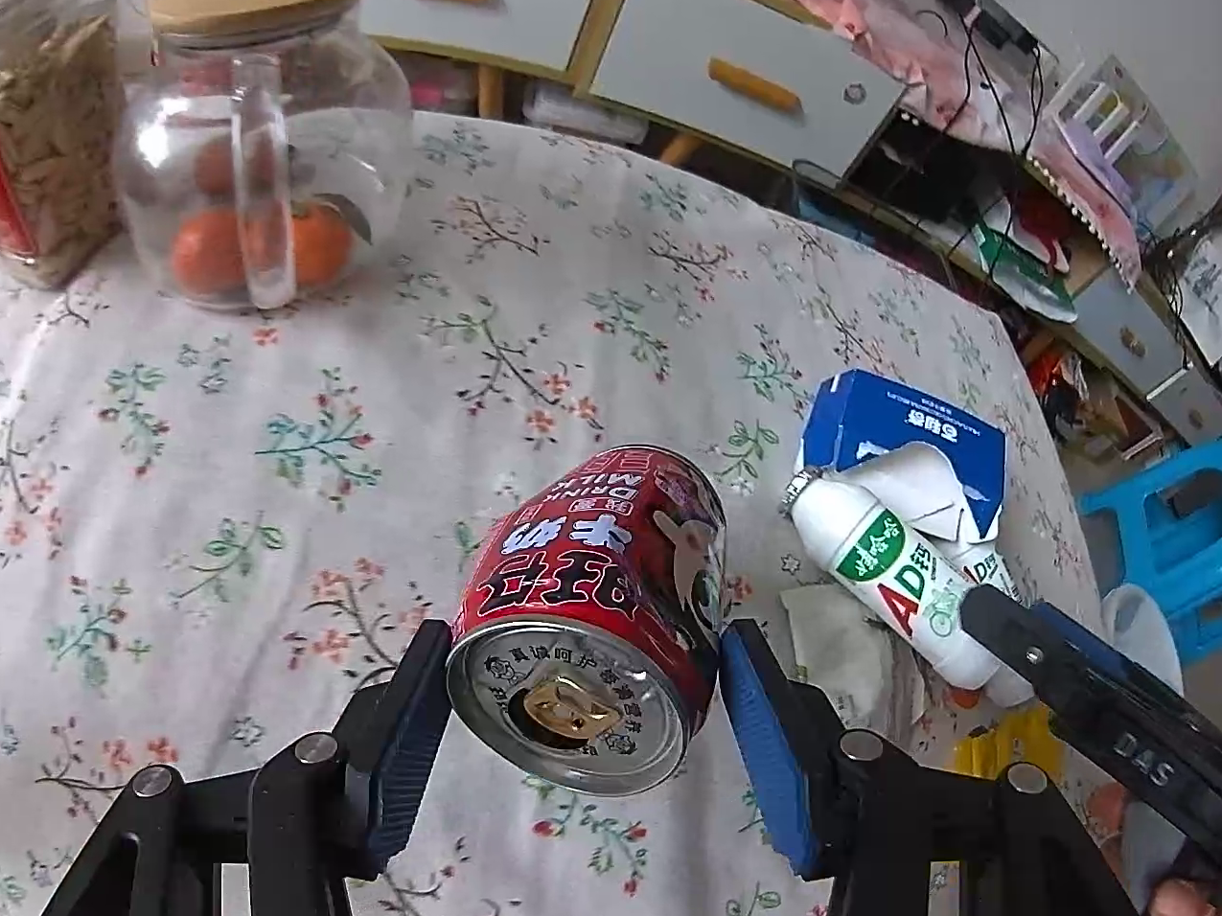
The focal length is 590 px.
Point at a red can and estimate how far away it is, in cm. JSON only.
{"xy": [581, 668], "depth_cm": 9.0}
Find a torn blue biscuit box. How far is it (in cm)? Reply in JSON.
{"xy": [863, 418], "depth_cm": 24.9}
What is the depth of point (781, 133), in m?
0.626
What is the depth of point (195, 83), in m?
0.121
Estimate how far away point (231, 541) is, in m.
0.162
